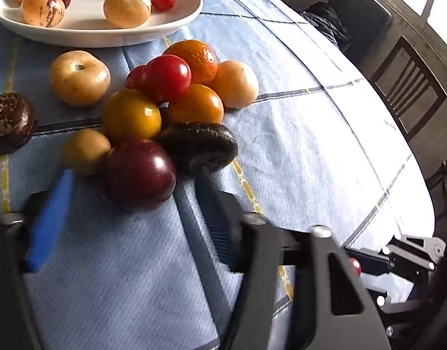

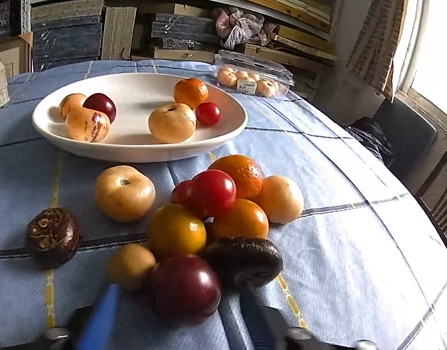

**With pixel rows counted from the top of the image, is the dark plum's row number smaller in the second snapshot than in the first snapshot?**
no

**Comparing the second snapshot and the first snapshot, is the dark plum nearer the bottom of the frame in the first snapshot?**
no

